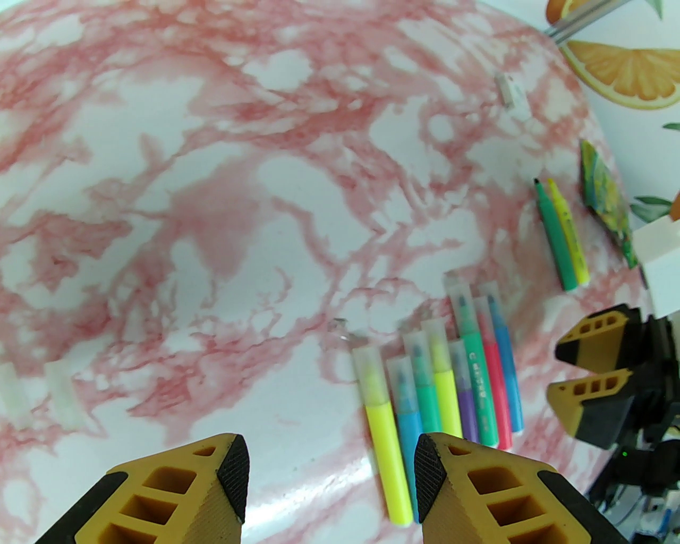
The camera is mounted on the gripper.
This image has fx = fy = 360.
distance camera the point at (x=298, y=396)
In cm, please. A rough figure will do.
approx. 19 cm
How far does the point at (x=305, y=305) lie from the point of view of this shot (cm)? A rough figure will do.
approx. 20 cm
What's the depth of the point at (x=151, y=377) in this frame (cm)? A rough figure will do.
approx. 16 cm
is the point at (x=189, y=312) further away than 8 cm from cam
yep
